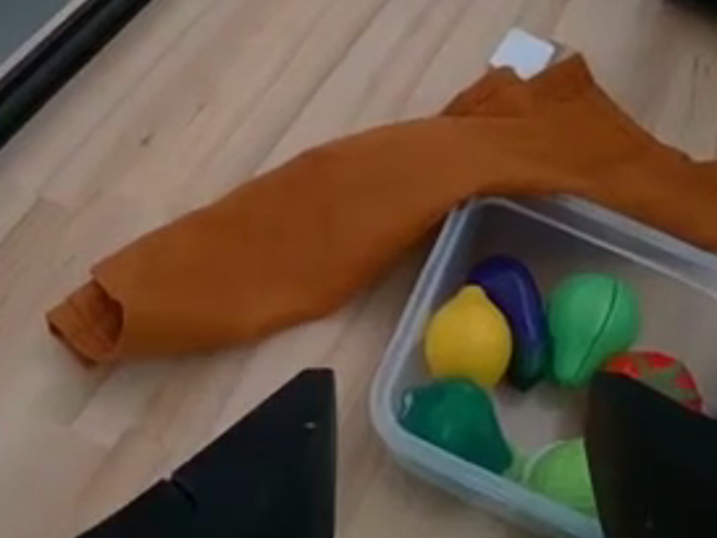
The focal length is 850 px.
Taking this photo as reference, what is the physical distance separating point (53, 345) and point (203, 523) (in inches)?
15.59

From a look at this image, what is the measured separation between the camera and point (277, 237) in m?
0.47

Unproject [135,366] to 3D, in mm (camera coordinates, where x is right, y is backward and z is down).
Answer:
(-113, -435, 49)

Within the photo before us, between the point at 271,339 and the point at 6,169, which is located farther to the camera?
the point at 6,169

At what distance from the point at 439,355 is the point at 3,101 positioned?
294 mm

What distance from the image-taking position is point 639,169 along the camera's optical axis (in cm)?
53.2

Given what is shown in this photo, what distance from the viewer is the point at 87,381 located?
16.84 inches

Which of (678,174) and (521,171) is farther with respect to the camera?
(678,174)

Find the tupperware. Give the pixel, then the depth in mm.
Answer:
(529, 418), 445 mm

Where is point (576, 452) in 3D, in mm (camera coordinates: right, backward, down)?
(102, -396, 86)

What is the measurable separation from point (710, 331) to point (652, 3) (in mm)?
317

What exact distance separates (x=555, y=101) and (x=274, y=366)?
266mm

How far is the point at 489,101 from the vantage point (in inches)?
20.58

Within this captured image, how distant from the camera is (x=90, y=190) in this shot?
1.608 feet

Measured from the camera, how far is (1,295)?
1.464 feet

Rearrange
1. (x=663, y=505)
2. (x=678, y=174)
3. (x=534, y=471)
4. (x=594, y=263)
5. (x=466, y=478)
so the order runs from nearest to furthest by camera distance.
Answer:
(x=663, y=505)
(x=466, y=478)
(x=534, y=471)
(x=594, y=263)
(x=678, y=174)

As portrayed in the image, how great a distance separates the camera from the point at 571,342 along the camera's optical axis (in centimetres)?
43.9

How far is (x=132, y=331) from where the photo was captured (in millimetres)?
397
